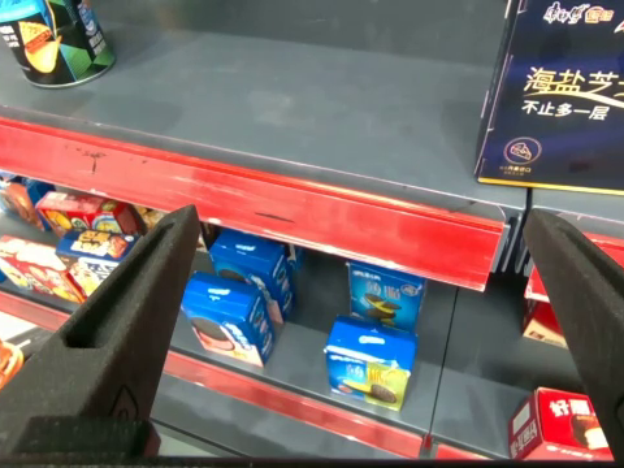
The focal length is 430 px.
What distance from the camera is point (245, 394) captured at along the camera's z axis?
23.70 inches

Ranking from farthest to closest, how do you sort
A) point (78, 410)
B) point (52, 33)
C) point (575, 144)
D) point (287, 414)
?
point (287, 414)
point (52, 33)
point (575, 144)
point (78, 410)

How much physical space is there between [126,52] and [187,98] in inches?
3.99

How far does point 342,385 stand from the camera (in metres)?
0.526

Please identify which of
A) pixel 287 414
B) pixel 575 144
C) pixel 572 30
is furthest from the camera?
pixel 287 414

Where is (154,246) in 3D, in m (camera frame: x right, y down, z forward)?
(-0.037, 0.003, 0.104)

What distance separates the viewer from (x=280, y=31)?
35.5 centimetres

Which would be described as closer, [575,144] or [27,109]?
[575,144]

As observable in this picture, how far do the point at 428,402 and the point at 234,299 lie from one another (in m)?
0.280

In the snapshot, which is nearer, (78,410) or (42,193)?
(78,410)

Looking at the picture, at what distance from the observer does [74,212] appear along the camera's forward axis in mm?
593

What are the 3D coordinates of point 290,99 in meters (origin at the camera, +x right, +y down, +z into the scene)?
(-0.014, -0.093, 0.294)

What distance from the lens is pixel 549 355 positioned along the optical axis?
1.817ft

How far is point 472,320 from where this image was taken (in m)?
0.599

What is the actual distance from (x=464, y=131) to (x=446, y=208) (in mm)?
59

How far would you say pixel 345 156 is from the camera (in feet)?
0.825

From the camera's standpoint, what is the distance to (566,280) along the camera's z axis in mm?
98

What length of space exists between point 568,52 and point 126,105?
0.279 meters

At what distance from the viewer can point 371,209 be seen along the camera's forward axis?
0.761 feet

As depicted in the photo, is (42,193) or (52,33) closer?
(52,33)

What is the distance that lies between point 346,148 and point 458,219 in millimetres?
80

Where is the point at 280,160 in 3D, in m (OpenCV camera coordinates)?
(-0.018, -0.044, 0.255)

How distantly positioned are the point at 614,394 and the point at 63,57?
1.206 feet
